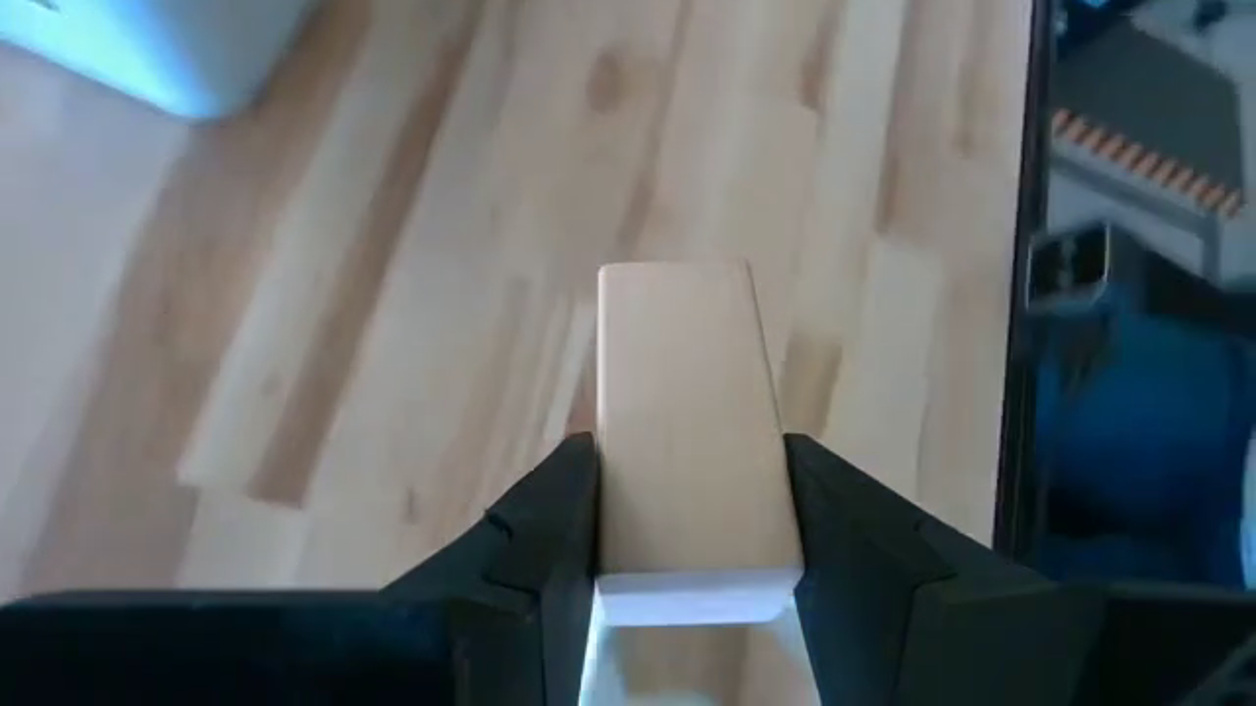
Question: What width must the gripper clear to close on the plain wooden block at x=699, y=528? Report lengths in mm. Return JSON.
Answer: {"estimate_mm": 28}

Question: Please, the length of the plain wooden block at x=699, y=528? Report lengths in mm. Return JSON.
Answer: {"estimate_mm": 63}

